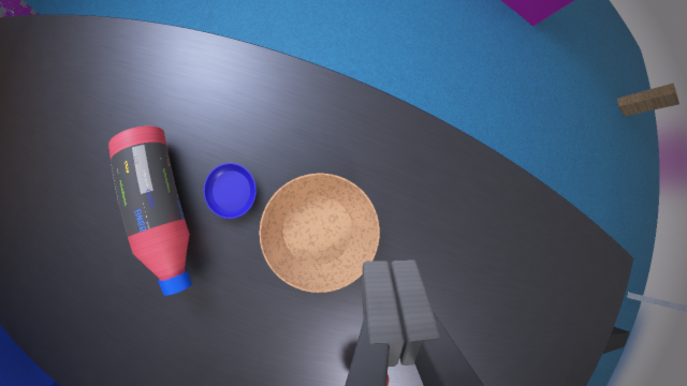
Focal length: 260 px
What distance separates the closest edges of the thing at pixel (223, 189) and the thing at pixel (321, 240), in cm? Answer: 2cm
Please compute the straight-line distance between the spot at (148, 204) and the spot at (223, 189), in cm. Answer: 7cm
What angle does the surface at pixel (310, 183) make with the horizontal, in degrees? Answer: 55 deg
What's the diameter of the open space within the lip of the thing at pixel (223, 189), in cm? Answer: 5cm
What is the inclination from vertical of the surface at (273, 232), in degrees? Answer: 37 deg
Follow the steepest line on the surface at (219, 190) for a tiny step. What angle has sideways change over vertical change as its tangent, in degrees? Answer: 90 deg
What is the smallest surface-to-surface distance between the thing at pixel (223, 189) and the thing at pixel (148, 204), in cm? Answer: 2cm
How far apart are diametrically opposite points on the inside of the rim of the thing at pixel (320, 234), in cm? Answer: 10cm
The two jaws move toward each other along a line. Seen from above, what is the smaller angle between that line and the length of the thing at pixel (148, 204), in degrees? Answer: 72 deg
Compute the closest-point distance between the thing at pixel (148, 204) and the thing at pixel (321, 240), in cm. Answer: 7cm
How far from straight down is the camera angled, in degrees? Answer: 11 deg
